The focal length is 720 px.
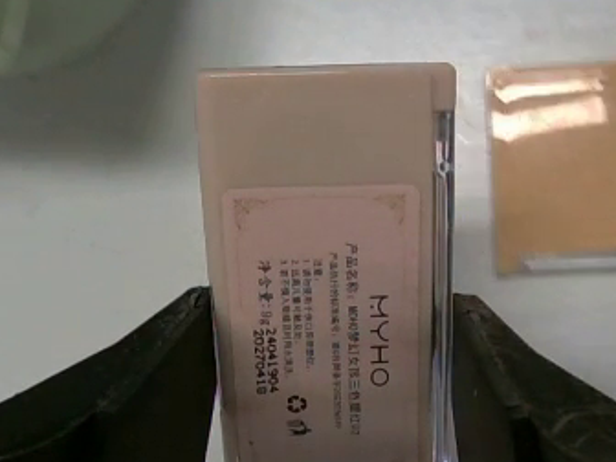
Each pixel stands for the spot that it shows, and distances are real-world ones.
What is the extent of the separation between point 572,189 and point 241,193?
0.459 feet

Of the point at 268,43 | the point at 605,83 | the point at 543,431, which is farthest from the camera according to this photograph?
the point at 268,43

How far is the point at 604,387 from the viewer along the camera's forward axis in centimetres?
23.1

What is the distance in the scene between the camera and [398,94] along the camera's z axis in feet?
0.400

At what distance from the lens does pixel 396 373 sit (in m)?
0.132

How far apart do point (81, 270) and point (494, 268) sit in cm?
15.0

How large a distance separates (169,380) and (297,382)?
0.041 metres

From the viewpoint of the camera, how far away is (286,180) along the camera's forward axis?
12.5 cm

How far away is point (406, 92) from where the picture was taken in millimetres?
122

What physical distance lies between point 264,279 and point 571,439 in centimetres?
6.8

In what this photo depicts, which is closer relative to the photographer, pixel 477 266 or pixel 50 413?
pixel 50 413

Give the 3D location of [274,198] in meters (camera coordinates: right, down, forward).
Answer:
(-0.006, -0.006, 0.126)

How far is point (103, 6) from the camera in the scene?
0.664 feet

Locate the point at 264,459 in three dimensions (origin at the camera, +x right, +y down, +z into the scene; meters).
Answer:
(-0.008, 0.043, 0.138)

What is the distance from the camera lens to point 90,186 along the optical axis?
10.73 inches

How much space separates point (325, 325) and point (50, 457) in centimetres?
7.0

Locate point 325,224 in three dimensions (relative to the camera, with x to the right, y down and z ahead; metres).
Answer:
(0.003, -0.001, 0.127)

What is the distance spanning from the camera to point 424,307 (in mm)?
130

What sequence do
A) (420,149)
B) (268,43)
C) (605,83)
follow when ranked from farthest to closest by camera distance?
(268,43), (605,83), (420,149)

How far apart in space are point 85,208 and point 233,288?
15.9 centimetres

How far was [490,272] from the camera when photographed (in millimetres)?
239

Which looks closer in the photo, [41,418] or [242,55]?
[41,418]
